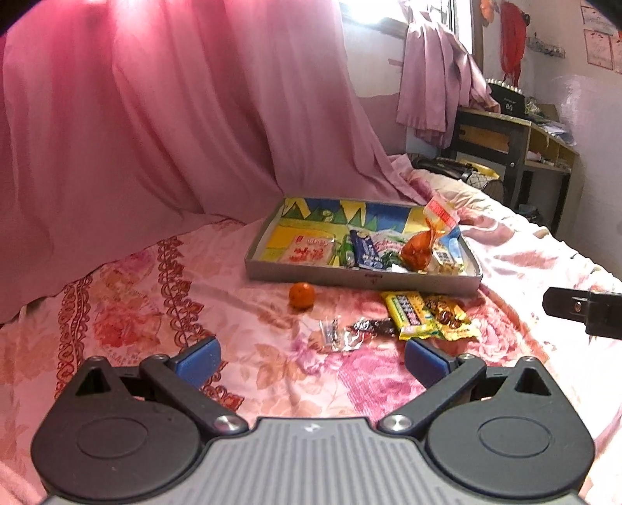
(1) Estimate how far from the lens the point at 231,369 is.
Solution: 27.7 centimeters
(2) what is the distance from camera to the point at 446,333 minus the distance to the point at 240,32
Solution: -14.5 centimeters
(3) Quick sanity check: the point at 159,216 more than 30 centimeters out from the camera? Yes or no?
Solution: yes
